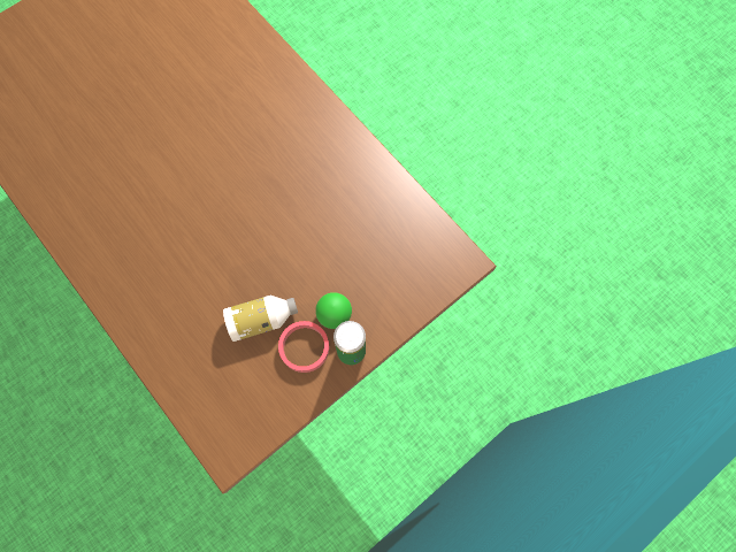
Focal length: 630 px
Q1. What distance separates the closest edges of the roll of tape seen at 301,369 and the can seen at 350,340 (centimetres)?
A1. 1.5 centimetres

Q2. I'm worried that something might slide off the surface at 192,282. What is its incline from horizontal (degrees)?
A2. 0°

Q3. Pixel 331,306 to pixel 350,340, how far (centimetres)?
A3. 10.7 centimetres

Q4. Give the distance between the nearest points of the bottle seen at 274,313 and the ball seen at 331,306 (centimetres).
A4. 3.3 centimetres

